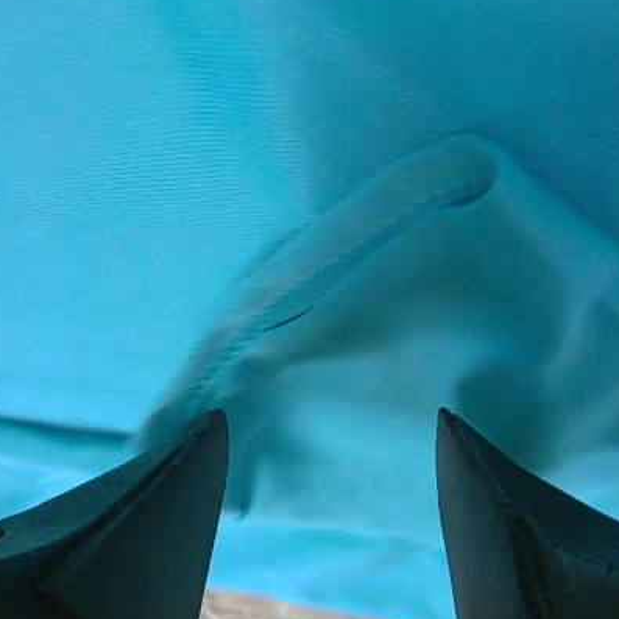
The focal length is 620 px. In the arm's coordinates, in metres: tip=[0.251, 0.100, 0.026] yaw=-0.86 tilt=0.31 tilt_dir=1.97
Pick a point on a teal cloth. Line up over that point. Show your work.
Teal cloth: at (326, 211)
Where the gripper would land: (343, 390)
Error right in the picture ~ -0.004 m
Error up in the picture ~ 0.051 m
Picture right, in the arm's axes = (cos(yaw), sin(yaw)) = (cos(-0.86), sin(-0.86)) = (0.652, -0.758)
Picture up, in the arm's axes = (-sin(yaw), cos(yaw)) = (0.758, 0.652)
Move = error right * picture right + error up * picture up = -0.004 * (0.652, -0.758) + 0.051 * (0.758, 0.652) = (0.036, 0.036) m
New position = tip + move = (0.251, 0.100) + (0.036, 0.036) = (0.287, 0.136) m
Length of the move = sqrt(0.036**2 + 0.036**2) = 0.051 m
Lined up before the move (within 0.02 m)? 0.051 >= 0.02, so no
